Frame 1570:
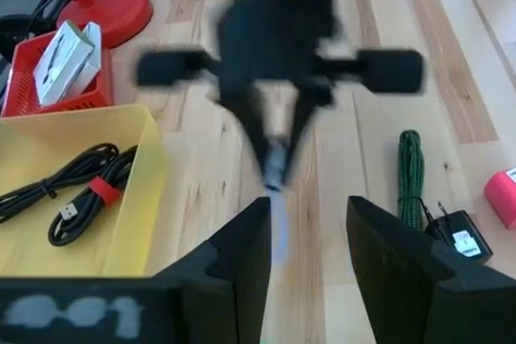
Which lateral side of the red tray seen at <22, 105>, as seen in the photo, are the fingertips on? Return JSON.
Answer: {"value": "right"}
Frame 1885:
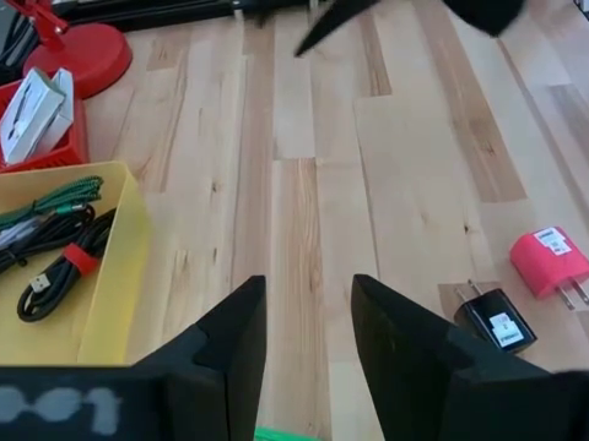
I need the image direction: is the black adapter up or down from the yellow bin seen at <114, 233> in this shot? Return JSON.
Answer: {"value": "down"}
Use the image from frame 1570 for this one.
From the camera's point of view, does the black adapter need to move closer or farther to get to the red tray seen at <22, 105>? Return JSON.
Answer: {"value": "farther"}
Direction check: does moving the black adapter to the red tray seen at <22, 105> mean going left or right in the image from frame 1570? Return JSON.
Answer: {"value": "left"}
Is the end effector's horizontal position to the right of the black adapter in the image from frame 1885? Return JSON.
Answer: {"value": false}
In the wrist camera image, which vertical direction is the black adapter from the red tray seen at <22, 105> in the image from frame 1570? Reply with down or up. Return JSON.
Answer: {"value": "down"}
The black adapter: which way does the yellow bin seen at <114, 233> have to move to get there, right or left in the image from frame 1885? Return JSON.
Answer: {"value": "right"}
